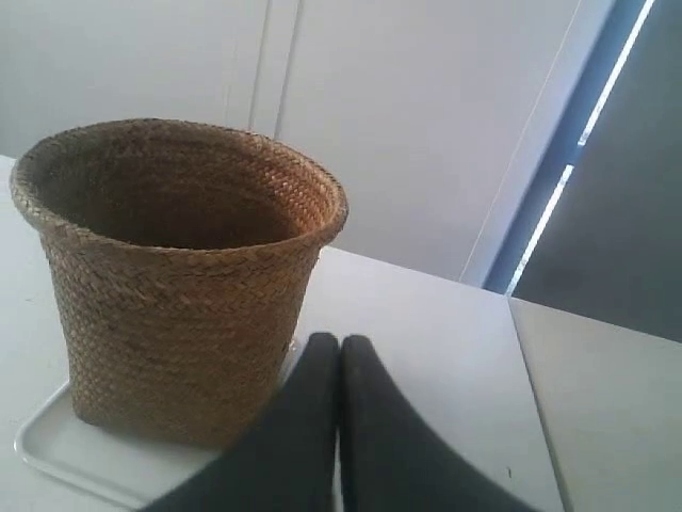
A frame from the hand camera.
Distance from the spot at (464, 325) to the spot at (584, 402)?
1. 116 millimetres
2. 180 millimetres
2
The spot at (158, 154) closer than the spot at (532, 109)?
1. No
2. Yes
2
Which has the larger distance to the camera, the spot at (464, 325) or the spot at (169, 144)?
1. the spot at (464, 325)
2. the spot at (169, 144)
1
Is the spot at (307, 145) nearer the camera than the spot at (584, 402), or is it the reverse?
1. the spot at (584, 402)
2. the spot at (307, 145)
1
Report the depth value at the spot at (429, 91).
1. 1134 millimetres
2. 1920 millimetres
1
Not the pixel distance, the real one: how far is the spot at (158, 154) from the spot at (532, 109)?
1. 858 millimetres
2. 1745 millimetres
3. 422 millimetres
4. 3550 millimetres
1
